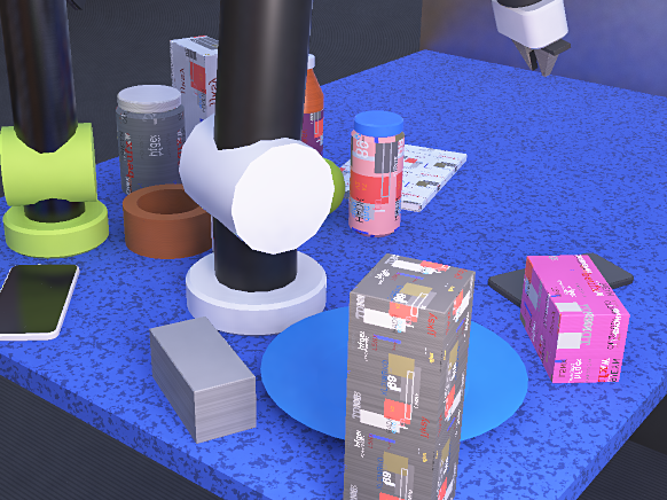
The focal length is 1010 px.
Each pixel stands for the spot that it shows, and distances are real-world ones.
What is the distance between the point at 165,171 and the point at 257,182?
378 mm

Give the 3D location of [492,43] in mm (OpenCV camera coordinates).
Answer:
(301, -392, 1920)

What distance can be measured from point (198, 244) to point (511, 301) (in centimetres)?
35.6

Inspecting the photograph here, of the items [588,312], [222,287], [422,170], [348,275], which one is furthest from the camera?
[422,170]

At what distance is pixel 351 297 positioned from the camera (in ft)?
2.178

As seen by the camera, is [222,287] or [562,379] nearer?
[562,379]

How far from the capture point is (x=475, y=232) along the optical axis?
4.014ft

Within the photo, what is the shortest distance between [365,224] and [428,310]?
55.4cm

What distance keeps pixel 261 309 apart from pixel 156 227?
214mm

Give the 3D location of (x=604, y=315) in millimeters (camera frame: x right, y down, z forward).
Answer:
(240, 58, 896)

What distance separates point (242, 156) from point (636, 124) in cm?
89.7

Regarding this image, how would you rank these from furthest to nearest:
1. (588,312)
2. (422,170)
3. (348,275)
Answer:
(422,170)
(348,275)
(588,312)

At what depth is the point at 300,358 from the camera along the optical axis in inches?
36.80

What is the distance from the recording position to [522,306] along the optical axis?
102.2 cm

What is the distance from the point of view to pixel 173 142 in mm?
1263

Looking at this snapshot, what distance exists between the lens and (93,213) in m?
1.163

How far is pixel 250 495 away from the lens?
0.788 m

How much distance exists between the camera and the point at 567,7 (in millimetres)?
1805

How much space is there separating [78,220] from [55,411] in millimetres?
1041

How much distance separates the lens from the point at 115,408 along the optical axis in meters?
0.873

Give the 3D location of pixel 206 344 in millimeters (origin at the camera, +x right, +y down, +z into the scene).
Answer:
(-110, 82, 874)

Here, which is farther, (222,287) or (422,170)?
(422,170)

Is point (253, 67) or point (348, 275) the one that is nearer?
point (253, 67)
